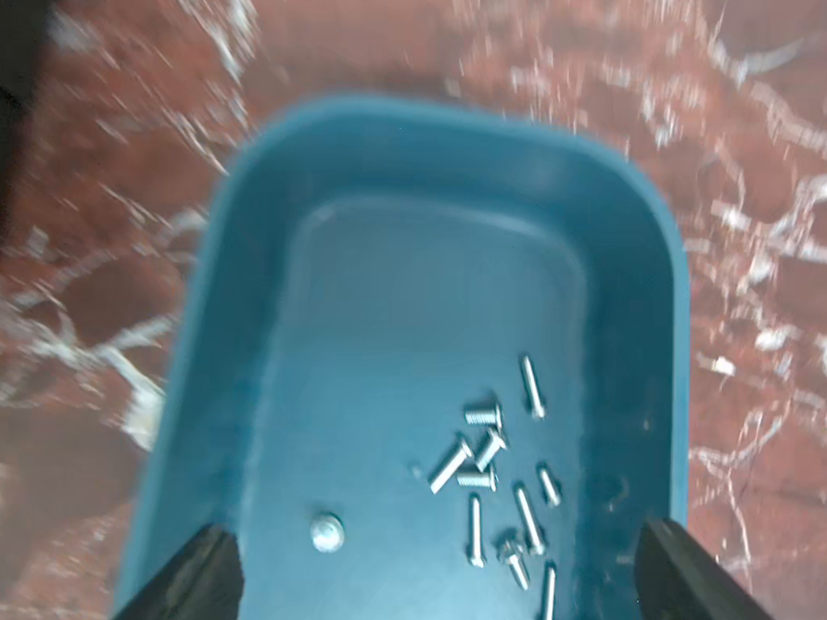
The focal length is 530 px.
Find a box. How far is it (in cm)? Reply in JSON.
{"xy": [444, 121], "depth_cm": 19.1}
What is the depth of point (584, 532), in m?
0.22
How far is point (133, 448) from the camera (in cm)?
22.1
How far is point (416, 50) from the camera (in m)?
0.27
